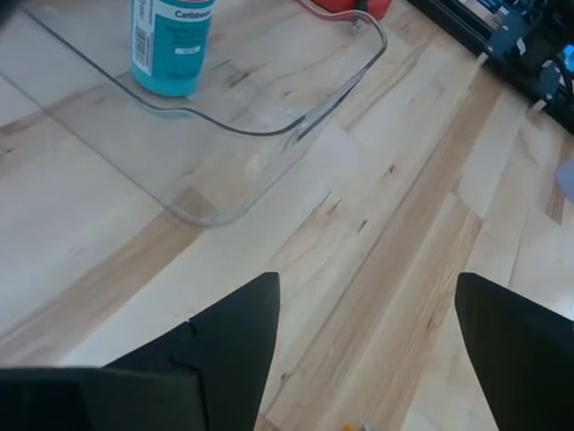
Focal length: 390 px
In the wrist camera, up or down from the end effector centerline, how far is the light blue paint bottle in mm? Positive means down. -90
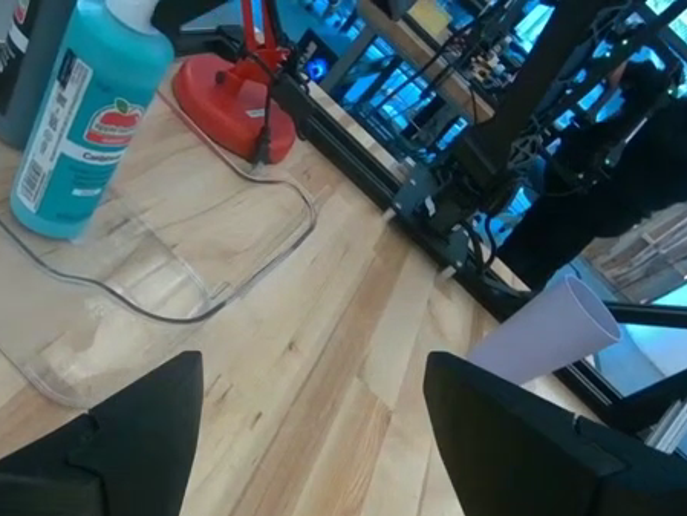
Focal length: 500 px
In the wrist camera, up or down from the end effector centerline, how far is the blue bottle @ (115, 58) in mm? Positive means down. -74
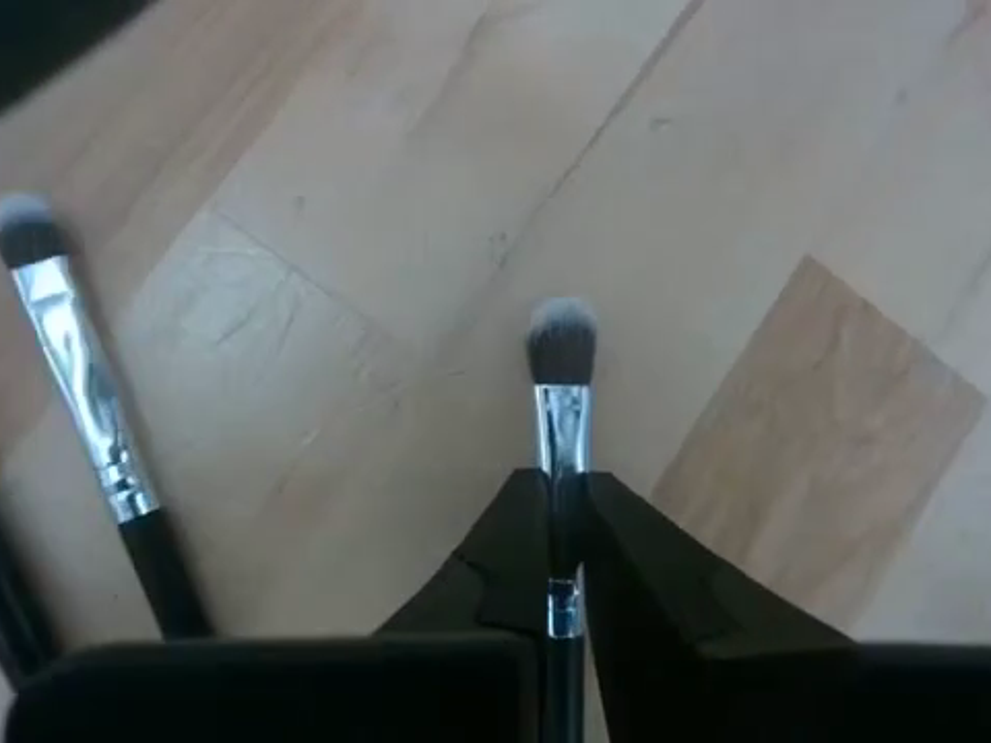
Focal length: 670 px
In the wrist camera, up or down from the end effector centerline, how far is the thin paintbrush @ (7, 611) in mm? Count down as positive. 6
